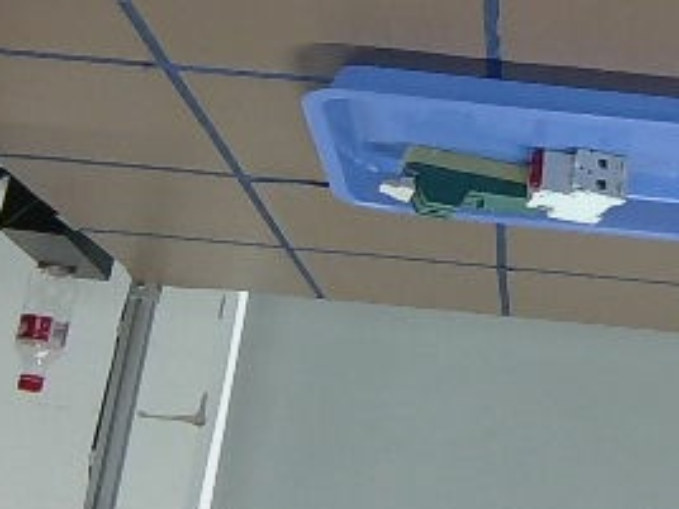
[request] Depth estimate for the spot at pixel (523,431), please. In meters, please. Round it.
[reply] ~2.24 meters
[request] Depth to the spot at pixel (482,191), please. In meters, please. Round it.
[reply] ~0.95 meters
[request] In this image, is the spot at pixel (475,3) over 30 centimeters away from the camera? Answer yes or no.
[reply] Yes
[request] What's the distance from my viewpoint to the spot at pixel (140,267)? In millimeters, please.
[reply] ~1513 millimeters
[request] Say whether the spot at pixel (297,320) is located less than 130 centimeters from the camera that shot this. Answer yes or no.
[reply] No
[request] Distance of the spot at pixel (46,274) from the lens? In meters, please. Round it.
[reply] ~1.58 meters
